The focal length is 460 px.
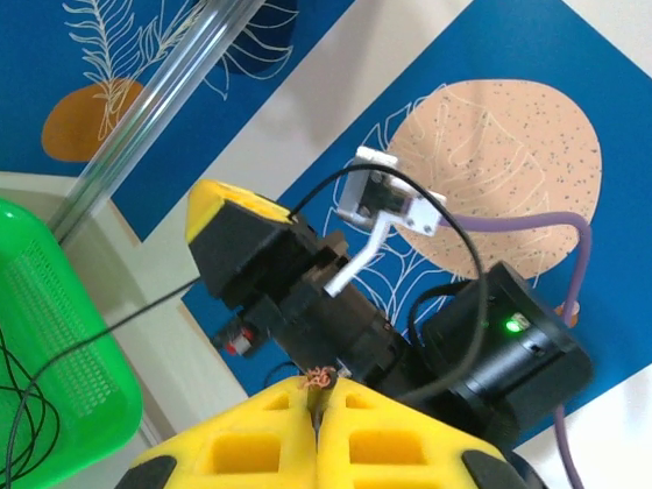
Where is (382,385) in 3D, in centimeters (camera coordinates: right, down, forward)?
(3.0, 7.4, 24.4)

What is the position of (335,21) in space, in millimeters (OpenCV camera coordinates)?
(13, -284, 576)

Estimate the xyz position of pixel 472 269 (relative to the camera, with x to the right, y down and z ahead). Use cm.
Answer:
(16.9, 2.9, 53.7)

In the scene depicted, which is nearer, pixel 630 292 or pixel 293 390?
pixel 293 390

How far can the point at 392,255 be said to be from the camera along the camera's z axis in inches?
22.42

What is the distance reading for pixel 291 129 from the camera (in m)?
0.608

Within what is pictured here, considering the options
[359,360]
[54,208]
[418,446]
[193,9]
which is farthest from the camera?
[54,208]

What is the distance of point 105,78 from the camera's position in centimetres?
58.3

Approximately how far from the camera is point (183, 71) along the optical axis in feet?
2.090

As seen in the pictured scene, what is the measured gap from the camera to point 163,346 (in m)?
0.706

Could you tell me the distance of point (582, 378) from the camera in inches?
8.53

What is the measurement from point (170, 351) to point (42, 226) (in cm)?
25.7

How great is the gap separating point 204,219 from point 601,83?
1.481ft

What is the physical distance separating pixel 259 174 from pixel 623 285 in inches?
17.75

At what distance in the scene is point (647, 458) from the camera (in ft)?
1.589

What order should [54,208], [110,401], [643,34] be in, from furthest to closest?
[54,208] > [110,401] > [643,34]

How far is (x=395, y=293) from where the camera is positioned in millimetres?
571

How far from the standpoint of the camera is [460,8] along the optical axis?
1.722 feet

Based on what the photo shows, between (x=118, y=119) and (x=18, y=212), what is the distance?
0.188 meters

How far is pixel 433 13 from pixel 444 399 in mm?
467

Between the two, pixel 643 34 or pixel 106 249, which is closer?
pixel 643 34

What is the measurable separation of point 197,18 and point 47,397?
0.529m
